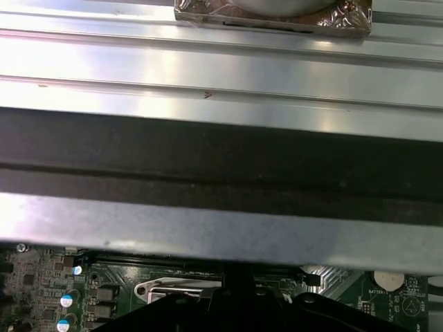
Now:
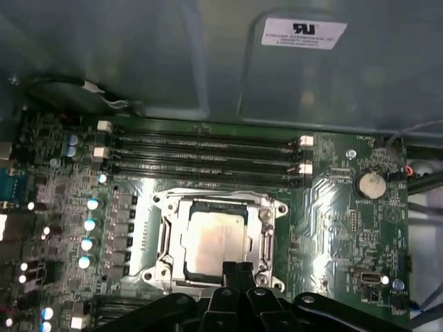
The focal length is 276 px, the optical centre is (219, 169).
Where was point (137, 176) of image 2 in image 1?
[118, 264]
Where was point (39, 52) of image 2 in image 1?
out of view
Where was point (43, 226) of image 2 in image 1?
[9, 323]
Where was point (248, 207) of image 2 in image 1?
hidden
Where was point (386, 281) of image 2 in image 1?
out of view
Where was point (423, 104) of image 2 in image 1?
out of view
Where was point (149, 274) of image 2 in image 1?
out of view
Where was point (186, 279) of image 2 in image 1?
out of view
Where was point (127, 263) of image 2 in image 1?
out of view
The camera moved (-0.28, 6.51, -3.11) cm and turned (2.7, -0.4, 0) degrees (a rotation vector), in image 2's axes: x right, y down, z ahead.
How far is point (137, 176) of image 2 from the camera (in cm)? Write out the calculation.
Same point in image 1: (118, 264)
Lens distortion: small
With the camera's turn undone = (118, 264) rotated by (-2.7, 0.4, 0) degrees = (118, 279)
Parallax in y = 279 - 176 = 103 px
Pixels from centre = 279 - 169 = 110 px
Depth = (focal length · move down - pixels from centre · move ahead) / parallax = (276 · 6.51 - 110 · (-3.11)) / 103 = (1796.76 - (-342.1)) / 103 = 2138.86 / 103 = 20.8 cm
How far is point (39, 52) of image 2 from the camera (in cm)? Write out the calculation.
Same point in image 1: out of view, so can't triangulate
Depth ≈ 14.0 cm
